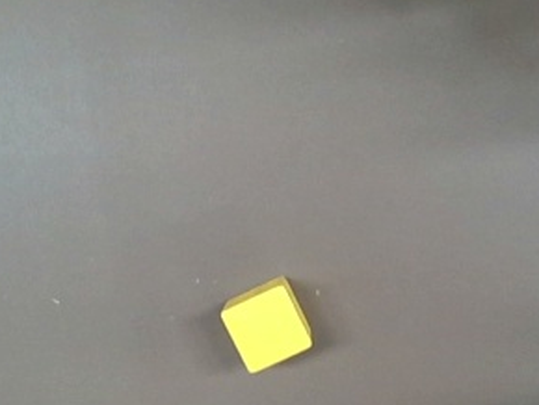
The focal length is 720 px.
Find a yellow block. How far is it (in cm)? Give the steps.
Pixel: (266, 322)
Endpoints: (250, 290), (283, 359)
Size in pixels = √((283 − 250)² + (359 − 290)²) = 76 px
Actual size ≈ 5.3 cm
Depth = focal length × actual size / size in pixels = 720 × 5.3 / 76 = 50.2 cm
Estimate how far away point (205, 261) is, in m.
0.543
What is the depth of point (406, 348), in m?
0.549
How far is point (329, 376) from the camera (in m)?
0.555
